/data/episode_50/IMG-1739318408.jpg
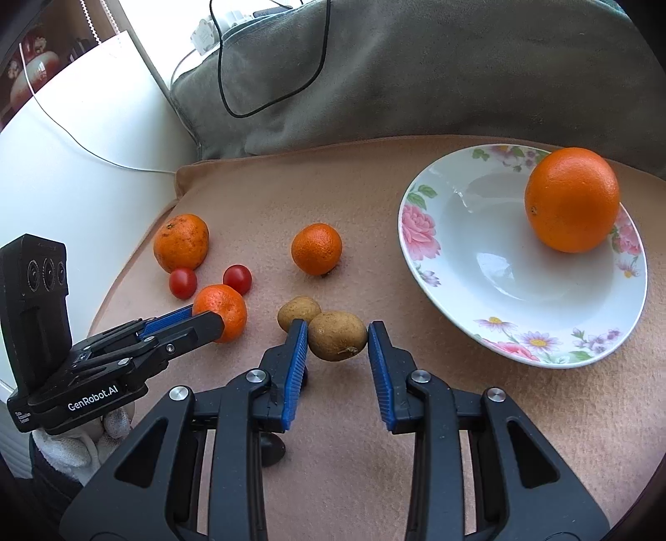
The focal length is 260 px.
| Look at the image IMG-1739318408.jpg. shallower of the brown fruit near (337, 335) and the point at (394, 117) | The brown fruit near (337, 335). |
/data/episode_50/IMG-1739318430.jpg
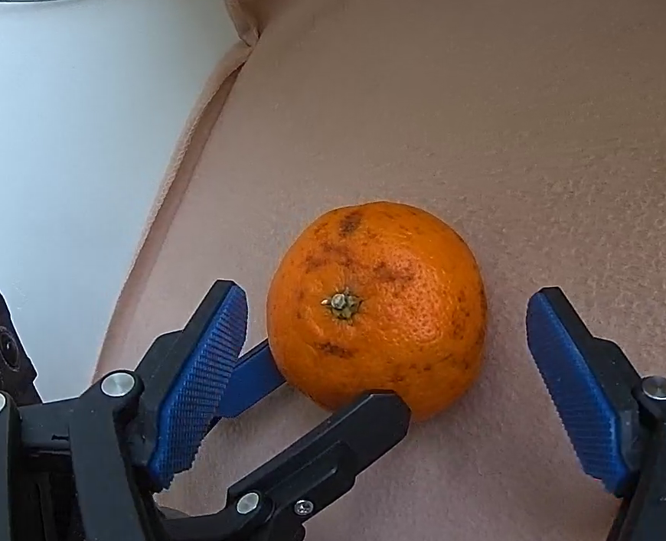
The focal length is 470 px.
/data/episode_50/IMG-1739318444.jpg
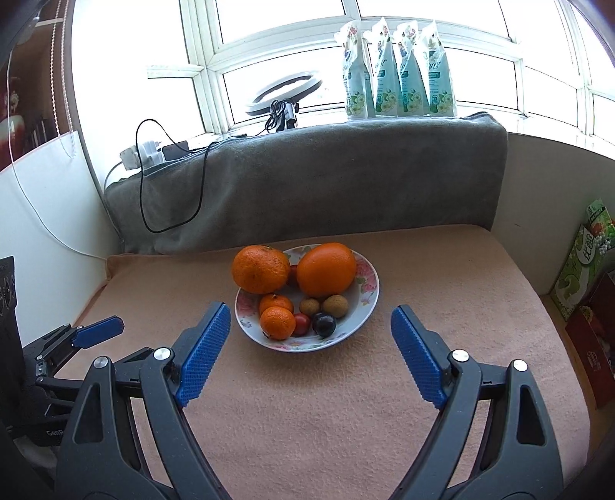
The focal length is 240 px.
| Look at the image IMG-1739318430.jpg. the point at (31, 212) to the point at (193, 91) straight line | 0.128 metres. |
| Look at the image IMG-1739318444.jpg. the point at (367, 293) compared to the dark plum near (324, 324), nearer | The dark plum near (324, 324). |
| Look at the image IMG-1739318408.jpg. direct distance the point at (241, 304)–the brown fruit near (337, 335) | 0.085 metres. |
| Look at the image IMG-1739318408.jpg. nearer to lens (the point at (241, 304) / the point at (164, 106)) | The point at (241, 304). |
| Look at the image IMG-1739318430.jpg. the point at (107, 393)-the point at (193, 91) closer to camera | The point at (107, 393). |
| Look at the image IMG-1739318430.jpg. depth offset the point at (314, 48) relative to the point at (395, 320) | 0.112 metres. |
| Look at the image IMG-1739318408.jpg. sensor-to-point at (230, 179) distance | 0.365 metres. |
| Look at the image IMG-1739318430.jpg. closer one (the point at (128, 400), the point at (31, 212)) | The point at (128, 400). |
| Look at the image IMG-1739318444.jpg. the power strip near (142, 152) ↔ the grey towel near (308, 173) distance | 0.343 metres. |
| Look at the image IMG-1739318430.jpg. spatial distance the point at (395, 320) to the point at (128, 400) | 0.068 metres. |
